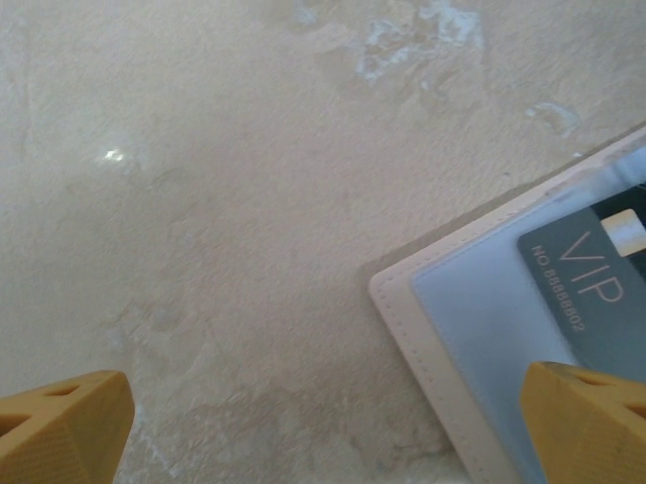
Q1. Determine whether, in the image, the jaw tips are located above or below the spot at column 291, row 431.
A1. Above

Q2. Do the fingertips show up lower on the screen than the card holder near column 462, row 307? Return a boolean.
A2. True

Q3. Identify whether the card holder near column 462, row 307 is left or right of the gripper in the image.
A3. right

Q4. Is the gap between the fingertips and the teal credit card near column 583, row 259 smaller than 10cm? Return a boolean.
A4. True

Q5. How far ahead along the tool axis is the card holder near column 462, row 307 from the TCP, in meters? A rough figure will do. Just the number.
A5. 0.03

